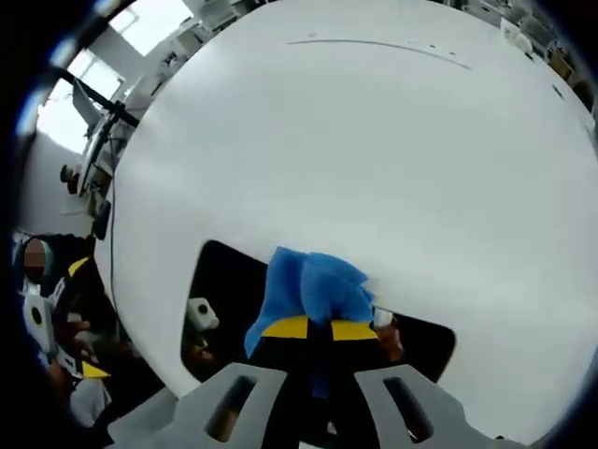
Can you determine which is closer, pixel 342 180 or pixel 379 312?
pixel 379 312

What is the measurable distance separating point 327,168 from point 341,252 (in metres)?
0.068

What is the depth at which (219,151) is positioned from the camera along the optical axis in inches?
7.73

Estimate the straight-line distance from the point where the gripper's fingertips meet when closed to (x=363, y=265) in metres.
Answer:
0.040

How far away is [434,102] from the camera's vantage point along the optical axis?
0.145m

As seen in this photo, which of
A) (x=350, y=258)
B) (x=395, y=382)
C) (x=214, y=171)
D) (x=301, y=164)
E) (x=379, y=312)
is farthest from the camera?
(x=214, y=171)

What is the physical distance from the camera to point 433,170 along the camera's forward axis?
0.440 ft

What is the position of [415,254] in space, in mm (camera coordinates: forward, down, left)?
(126, 19, -75)

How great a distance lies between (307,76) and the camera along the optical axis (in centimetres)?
19.1

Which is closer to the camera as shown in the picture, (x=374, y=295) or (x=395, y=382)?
(x=395, y=382)

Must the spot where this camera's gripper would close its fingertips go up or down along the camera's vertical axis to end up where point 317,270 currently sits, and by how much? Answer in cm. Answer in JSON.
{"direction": "up", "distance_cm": 3.2}

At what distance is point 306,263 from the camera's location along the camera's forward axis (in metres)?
0.112

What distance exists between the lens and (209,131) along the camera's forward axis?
0.212 meters

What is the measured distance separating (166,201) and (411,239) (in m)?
0.276

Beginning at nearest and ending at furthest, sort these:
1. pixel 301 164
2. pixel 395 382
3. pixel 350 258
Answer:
pixel 395 382, pixel 350 258, pixel 301 164

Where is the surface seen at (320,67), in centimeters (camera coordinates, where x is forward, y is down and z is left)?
(19.1, -20.6, -1.2)

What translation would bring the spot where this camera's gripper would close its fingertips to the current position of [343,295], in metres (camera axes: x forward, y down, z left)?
(-0.022, -0.018, -0.007)

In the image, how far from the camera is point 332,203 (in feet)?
0.491

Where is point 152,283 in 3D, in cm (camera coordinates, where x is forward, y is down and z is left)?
(18.8, 7.2, 20.6)

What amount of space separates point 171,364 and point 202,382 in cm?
6.5

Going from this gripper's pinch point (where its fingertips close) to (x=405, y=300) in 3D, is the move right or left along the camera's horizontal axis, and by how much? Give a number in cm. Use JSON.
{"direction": "right", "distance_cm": 5.5}

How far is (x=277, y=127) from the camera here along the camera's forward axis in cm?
18.0

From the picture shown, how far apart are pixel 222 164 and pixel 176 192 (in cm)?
8.1

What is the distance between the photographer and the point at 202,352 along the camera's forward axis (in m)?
0.147

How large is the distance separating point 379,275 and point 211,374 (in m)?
0.189

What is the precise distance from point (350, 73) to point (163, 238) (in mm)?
301

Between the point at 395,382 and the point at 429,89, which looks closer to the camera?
the point at 395,382
